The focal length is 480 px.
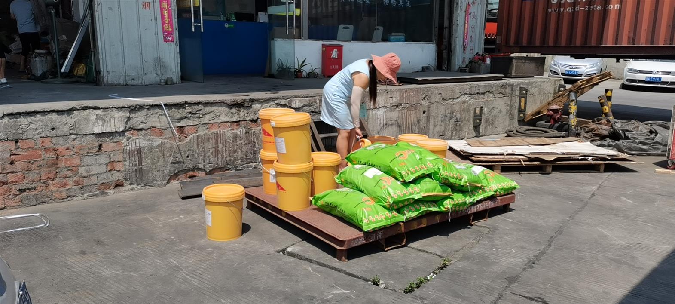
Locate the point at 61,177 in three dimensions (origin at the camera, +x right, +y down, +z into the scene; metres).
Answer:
(-3.10, 0.29, 5.34)

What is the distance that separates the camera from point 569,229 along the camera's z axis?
15.7ft

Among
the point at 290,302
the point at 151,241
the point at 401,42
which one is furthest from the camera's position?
the point at 401,42

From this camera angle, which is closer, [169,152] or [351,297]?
[351,297]

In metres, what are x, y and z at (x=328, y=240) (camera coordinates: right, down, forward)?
(-0.08, 0.75, 4.05)

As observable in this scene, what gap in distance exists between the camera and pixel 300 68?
10.4 meters

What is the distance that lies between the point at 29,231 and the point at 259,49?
752cm

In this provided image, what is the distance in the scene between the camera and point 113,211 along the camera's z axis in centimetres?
514

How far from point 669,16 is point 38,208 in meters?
11.4

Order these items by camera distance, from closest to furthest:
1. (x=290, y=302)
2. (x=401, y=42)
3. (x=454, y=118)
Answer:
(x=290, y=302)
(x=454, y=118)
(x=401, y=42)

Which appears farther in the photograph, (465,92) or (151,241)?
(465,92)

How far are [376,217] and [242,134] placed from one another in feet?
9.94

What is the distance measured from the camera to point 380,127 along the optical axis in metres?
7.96

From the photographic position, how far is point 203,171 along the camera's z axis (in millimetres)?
6285

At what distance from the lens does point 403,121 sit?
8.26 meters

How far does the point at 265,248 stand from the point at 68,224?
2.10 m

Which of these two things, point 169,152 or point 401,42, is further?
point 401,42

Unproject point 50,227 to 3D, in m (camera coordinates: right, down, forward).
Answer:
(-2.81, 0.74, 4.65)

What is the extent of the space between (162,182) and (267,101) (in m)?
1.74

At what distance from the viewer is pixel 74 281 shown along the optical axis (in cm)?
361

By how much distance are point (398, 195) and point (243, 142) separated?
9.90ft

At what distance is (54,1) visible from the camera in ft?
32.7

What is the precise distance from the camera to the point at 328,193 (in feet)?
14.6
